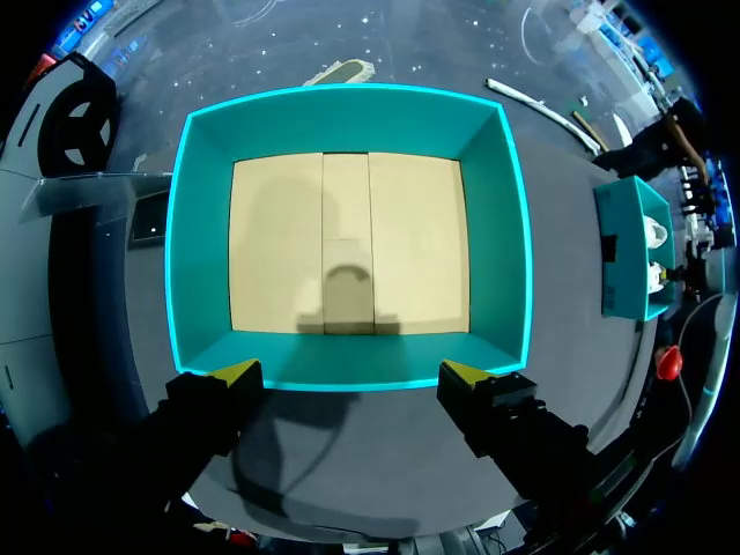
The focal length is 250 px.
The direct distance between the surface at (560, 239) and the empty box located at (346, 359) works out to 17 in.
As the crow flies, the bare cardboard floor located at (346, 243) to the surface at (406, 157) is 6 in.
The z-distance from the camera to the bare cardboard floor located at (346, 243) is 13 in.
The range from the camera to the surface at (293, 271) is 13 in.
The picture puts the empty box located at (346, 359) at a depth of 10 in.
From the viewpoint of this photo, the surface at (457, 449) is 14 in away.
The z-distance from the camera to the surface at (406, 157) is 13 in.
